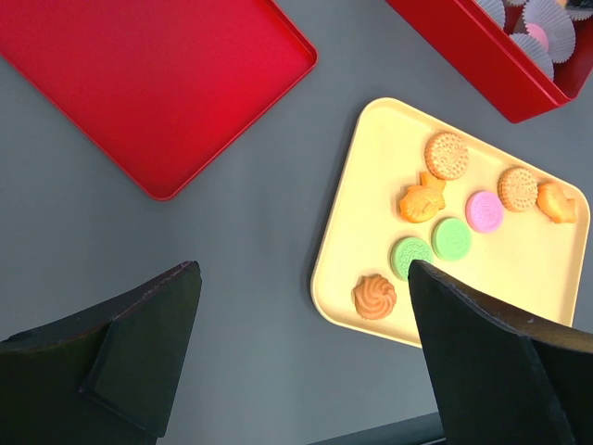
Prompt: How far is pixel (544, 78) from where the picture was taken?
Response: About 34.0 cm.

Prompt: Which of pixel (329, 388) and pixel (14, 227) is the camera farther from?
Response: Pixel (329, 388).

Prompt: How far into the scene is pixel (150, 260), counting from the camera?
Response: About 29.1 cm.

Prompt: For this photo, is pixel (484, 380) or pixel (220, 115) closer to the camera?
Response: Pixel (484, 380).

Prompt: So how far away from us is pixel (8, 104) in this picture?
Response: About 26.9 cm.

